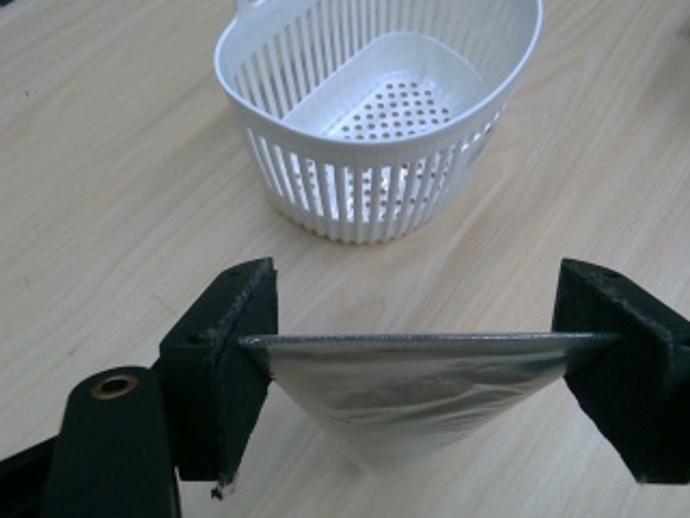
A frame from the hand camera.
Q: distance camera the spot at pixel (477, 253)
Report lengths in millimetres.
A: The camera is 270 mm from the spot at pixel (477, 253).
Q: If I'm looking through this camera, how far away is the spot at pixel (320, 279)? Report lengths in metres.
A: The depth is 0.265 m.
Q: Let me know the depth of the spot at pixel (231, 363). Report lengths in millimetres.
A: 75 mm, roughly.
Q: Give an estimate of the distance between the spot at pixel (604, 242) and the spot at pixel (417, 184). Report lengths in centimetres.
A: Estimated: 13.6 cm.
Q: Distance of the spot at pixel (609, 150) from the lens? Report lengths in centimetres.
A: 30.0 cm, roughly.
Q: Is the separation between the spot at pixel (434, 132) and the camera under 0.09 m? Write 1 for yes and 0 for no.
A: 0
